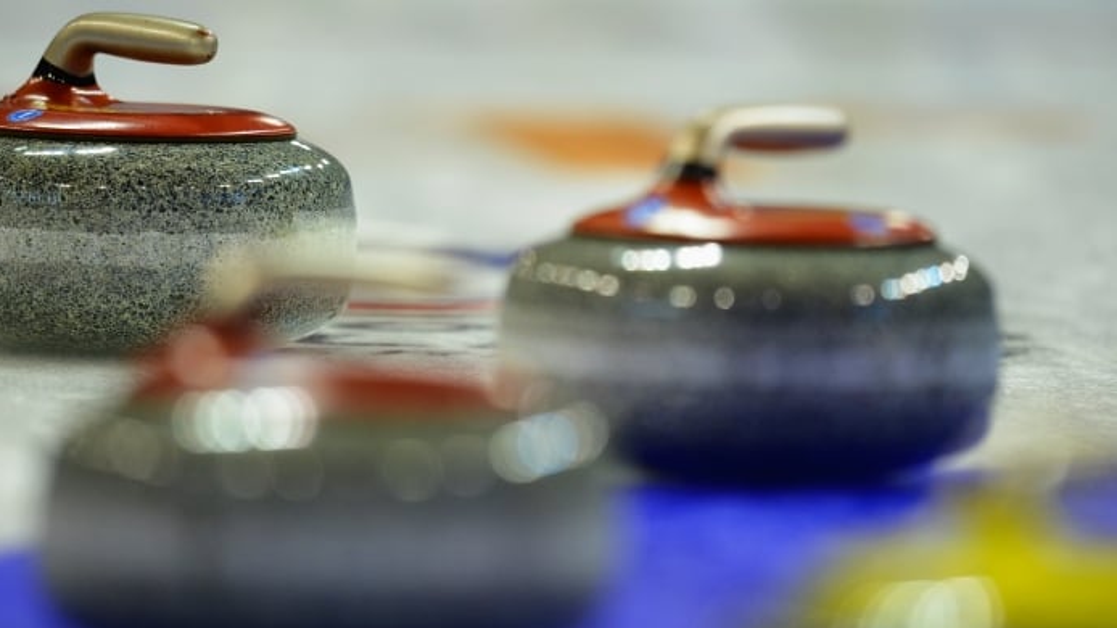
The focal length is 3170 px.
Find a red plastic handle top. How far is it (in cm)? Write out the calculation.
Pixel: (741, 221)
Edge pixels: (580, 221), (931, 231)
Size in the image = √((931 − 580)² + (231 − 221)²) = 351 px
Real size ≈ 21.9 cm
Depth = focal length × real size / size in the image = 3170 × 21.9 / 351 = 197.8 cm
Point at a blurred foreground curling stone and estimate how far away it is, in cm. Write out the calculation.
Pixel: (321, 511)
Edge pixels: (50, 491), (605, 530)
Size in the image = √((605 − 50)² + (530 − 491)²) = 556 px
Real size ≈ 26.6 cm
Depth = focal length × real size / size in the image = 3170 × 26.6 / 556 = 151.7 cm
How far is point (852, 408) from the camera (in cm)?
191.0
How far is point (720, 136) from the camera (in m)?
1.99
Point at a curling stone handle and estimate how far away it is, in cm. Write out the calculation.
Pixel: (757, 132)
Edge pixels: (668, 148), (845, 119)
Size in the image = √((845 − 668)² + (148 − 119)²) = 179 px
Real size ≈ 11.3 cm
Depth = focal length × real size / size in the image = 3170 × 11.3 / 179 = 200.1 cm
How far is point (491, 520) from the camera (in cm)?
151.3
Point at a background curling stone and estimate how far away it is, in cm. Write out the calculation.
Pixel: (755, 324)
Edge pixels: (509, 290), (997, 358)
Size in the image = √((997 − 509)² + (358 − 290)²) = 493 px
Real size ≈ 29.9 cm
Depth = focal length × real size / size in the image = 3170 × 29.9 / 493 = 192.3 cm
